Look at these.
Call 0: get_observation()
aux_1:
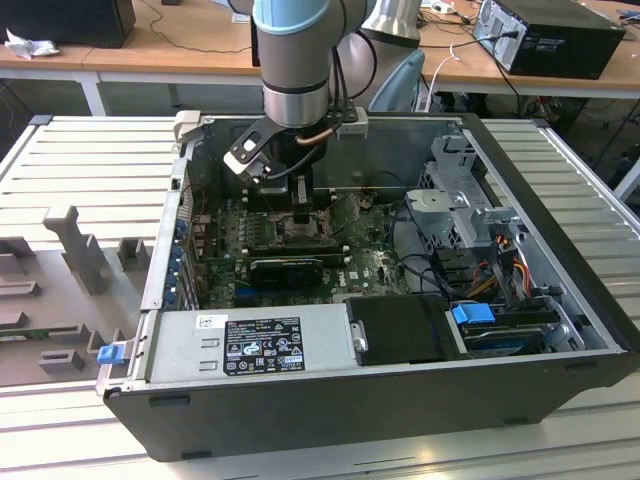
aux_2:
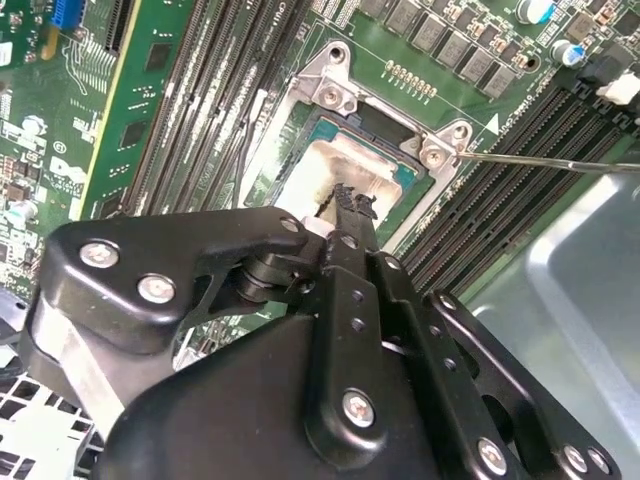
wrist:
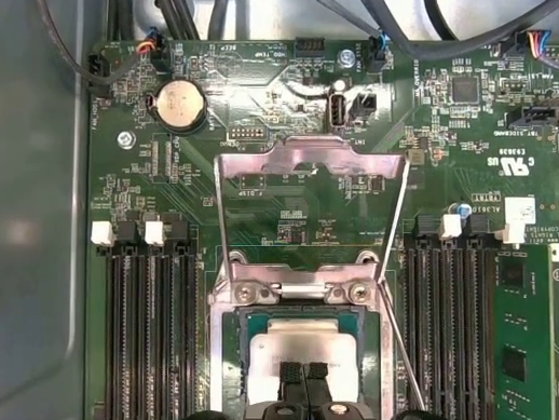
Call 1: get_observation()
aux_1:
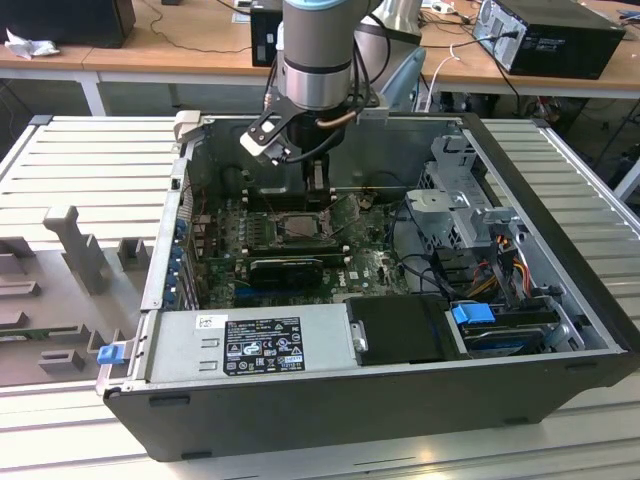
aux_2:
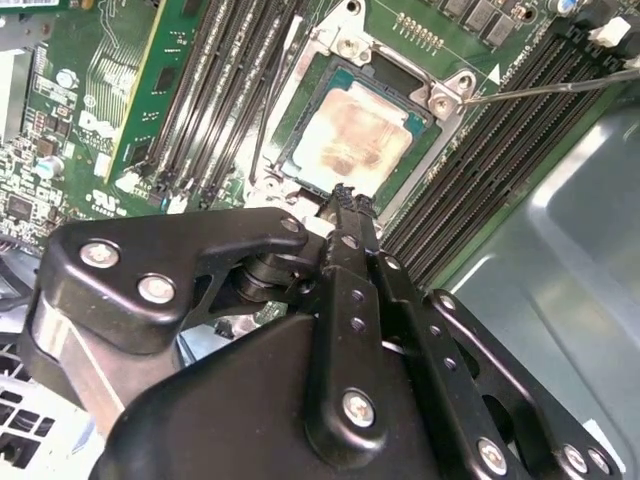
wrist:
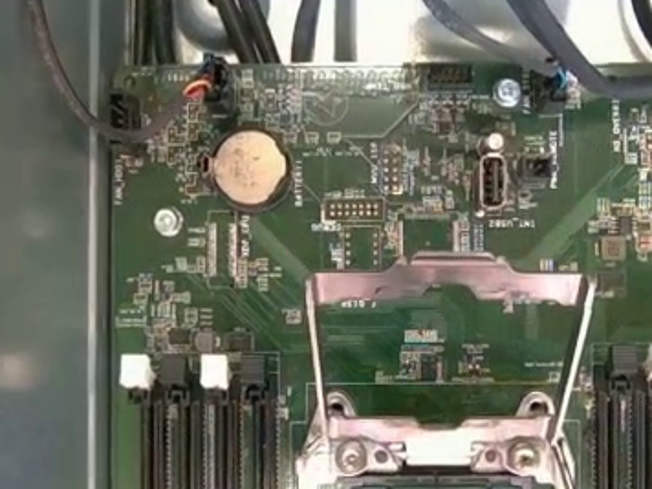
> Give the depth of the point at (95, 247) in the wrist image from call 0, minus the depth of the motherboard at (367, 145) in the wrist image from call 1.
-0.027 m
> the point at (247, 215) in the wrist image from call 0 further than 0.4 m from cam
no
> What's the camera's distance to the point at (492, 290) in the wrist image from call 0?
0.172 m
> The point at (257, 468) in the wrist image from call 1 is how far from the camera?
0.198 m
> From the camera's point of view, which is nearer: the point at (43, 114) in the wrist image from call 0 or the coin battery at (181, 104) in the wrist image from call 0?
the point at (43, 114) in the wrist image from call 0
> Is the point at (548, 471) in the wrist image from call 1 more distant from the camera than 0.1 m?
yes
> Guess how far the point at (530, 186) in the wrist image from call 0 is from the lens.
0.183 m
